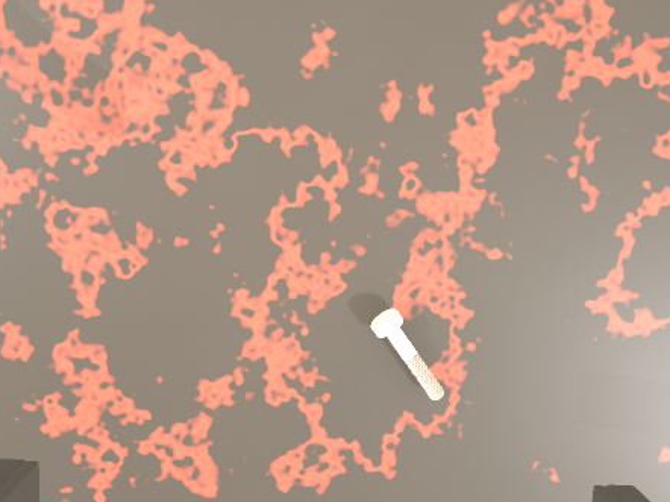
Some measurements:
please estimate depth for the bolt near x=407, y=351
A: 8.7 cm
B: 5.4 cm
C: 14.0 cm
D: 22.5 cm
D

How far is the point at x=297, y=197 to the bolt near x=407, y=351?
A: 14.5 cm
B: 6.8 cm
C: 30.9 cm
B

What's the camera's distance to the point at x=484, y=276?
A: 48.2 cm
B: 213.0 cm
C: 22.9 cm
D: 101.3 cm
C

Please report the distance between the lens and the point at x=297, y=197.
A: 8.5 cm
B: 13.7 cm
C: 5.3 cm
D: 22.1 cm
D

